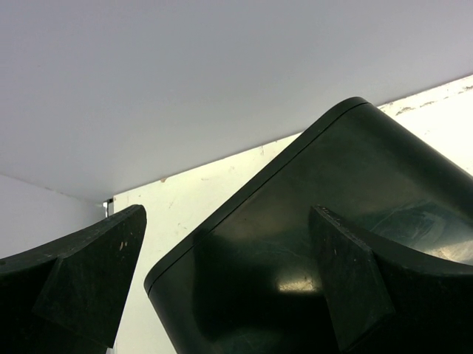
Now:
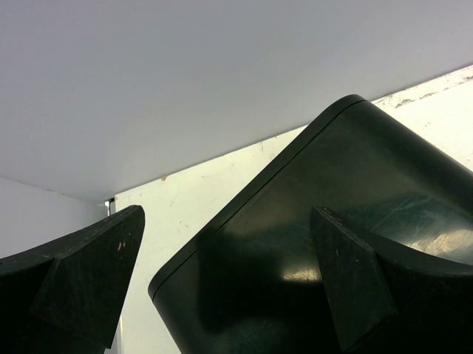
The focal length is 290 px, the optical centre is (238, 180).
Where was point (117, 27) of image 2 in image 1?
[123, 25]
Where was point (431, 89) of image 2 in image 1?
[431, 98]
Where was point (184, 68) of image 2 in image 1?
[188, 68]
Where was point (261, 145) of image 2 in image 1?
[261, 149]
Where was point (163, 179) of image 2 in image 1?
[163, 181]
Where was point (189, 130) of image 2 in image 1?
[191, 132]
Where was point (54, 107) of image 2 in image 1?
[57, 103]
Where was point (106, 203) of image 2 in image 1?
[105, 204]
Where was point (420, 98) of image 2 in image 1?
[420, 106]
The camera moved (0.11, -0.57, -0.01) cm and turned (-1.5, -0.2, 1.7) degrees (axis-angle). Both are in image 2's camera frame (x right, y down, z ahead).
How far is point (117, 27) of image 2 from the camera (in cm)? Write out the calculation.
Same point in image 1: (123, 25)
Lens distortion: small
With the camera's turn undone = (123, 25) rotated by (1.5, 0.2, -1.7) degrees = (118, 19)
Disparity in y = 19 - 27 = -8 px, too small to triangulate
Depth ~ 19.5 cm
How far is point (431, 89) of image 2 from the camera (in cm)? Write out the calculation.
Same point in image 1: (431, 98)
Lens distortion: small
With the camera's turn undone = (431, 98) rotated by (1.5, 0.2, -1.7) degrees = (431, 84)
Disparity in y = 84 - 89 = -5 px, too small to triangulate
Depth ~ 32.0 cm
